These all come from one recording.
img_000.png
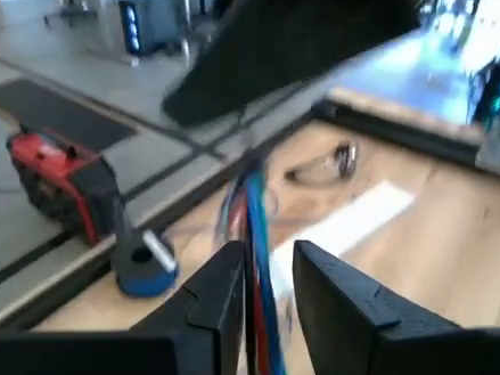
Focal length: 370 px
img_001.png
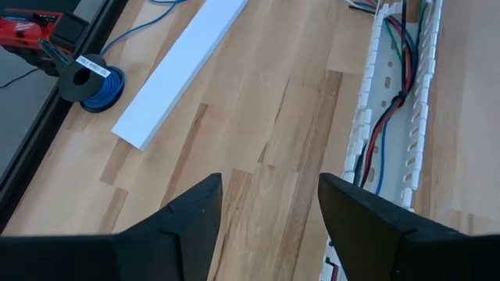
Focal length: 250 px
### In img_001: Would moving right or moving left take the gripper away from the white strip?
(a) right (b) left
a

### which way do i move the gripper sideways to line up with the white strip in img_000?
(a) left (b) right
b

